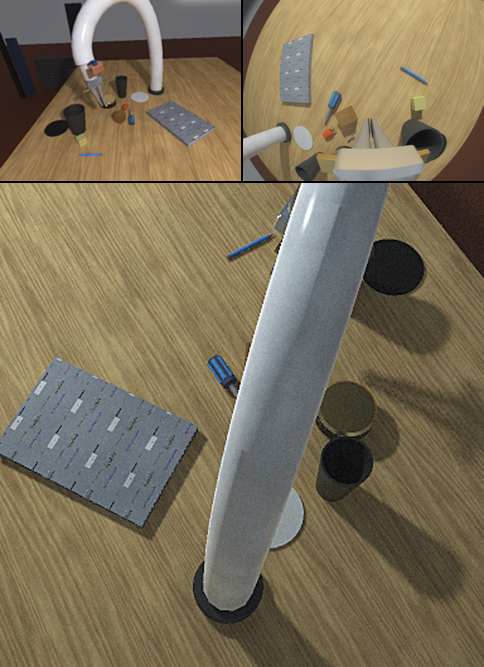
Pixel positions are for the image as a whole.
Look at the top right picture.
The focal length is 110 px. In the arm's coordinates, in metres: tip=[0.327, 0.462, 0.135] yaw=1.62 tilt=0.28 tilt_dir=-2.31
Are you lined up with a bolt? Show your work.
Bolt: at (351, 138)
Spot straight below the gripper: (376, 107)
Error right in the image ~ -0.070 m
Error up in the image ~ -0.092 m
Image right, in the arm's axes = (cos(yaw), sin(yaw)) = (cos(1.62), sin(1.62)) = (-0.049, 0.999)
Image up, in the arm's axes = (-sin(yaw), cos(yaw)) = (-0.999, -0.049)
Move = error right * image right + error up * image up = -0.070 * (-0.049, 0.999) + (-0.092) * (-0.999, -0.049) = (0.095, -0.065) m
Goal = tip + move = (0.327, 0.462) + (0.095, -0.065) = (0.422, 0.397) m
Length of the move = sqrt(0.095**2 + (-0.065)**2) = 0.115 m
Lined up (within 0.02 m)? 0.115 >= 0.02, so no
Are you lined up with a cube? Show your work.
Cube: at (346, 116)
Spot straight below the gripper: (376, 107)
Error right in the image ~ -0.071 m
Error up in the image ~ -0.018 m
Image right, in the arm's axes = (cos(yaw), sin(yaw)) = (cos(1.62), sin(1.62)) = (-0.049, 0.999)
Image up, in the arm's axes = (-sin(yaw), cos(yaw)) = (-0.999, -0.049)
Move = error right * image right + error up * image up = -0.071 * (-0.049, 0.999) + (-0.018) * (-0.999, -0.049) = (0.021, -0.070) m
Goal = tip + move = (0.327, 0.462) + (0.021, -0.070) = (0.348, 0.392) m
Length of the move = sqrt(0.021**2 + (-0.070)**2) = 0.073 m
Lined up (within 0.02 m)? 0.073 >= 0.02, so no
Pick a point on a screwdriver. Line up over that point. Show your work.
Screwdriver: at (332, 103)
Spot straight below the gripper: (376, 107)
Error right in the image ~ -0.115 m
Error up in the image ~ 0.010 m
Image right, in the arm's axes = (cos(yaw), sin(yaw)) = (cos(1.62), sin(1.62)) = (-0.049, 0.999)
Image up, in the arm's axes = (-sin(yaw), cos(yaw)) = (-0.999, -0.049)
Move = error right * image right + error up * image up = -0.115 * (-0.049, 0.999) + 0.010 * (-0.999, -0.049) = (-0.004, -0.115) m
Goal = tip + move = (0.327, 0.462) + (-0.004, -0.115) = (0.323, 0.347) m
Length of the move = sqrt((-0.004)**2 + (-0.115)**2) = 0.115 m
Lined up before moving (within 0.02 m)? 0.115 >= 0.02, so no
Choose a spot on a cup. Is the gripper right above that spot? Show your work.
Cup: at (422, 137)
Spot straight below the gripper: (376, 107)
Error right in the image ~ 0.124 m
Error up in the image ~ -0.076 m
Image right, in the arm's axes = (cos(yaw), sin(yaw)) = (cos(1.62), sin(1.62)) = (-0.049, 0.999)
Image up, in the arm's axes = (-sin(yaw), cos(yaw)) = (-0.999, -0.049)
Move = error right * image right + error up * image up = 0.124 * (-0.049, 0.999) + (-0.076) * (-0.999, -0.049) = (0.070, 0.128) m
Goal = tip + move = (0.327, 0.462) + (0.070, 0.128) = (0.397, 0.590) m
Length of the move = sqrt(0.070**2 + 0.128**2) = 0.146 m
Lined up (within 0.02 m)? 0.146 >= 0.02, so no
